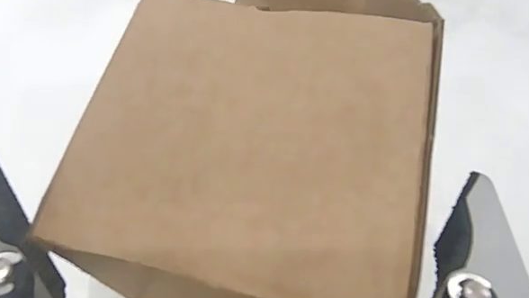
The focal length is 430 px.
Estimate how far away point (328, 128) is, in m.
0.097
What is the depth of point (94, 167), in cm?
9.6
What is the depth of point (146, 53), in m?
0.111
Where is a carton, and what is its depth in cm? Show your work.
Pixel: (253, 159)
Opposite edges: (94, 92), (428, 178)
Size in the image = √((428 - 94)² + (178 - 92)²) = 345 px
Real size ≈ 8.0 cm
Depth = focal length × real size / size in the image = 430 × 8.0 / 345 = 10.0 cm
